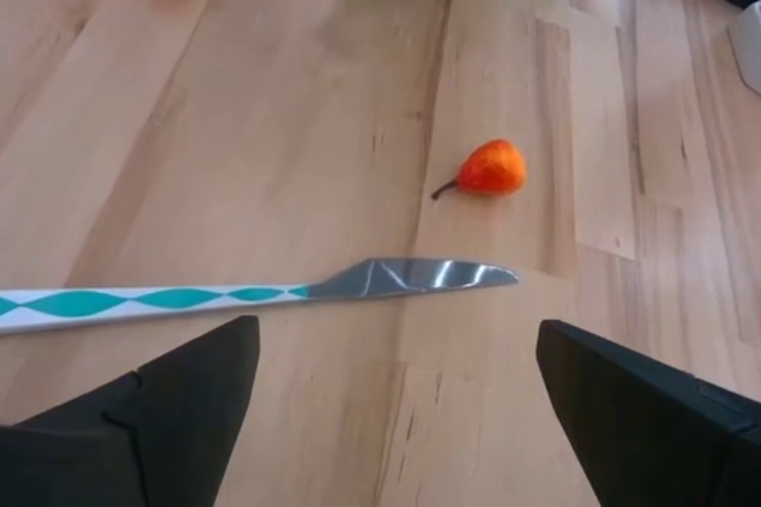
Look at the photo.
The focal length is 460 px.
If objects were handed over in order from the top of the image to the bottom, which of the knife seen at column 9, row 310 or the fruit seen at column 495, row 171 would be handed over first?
the fruit

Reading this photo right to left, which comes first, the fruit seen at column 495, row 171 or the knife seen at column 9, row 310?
the fruit

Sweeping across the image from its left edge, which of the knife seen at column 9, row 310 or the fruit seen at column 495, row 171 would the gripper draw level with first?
the knife

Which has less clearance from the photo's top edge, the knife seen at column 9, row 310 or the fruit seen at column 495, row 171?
the fruit

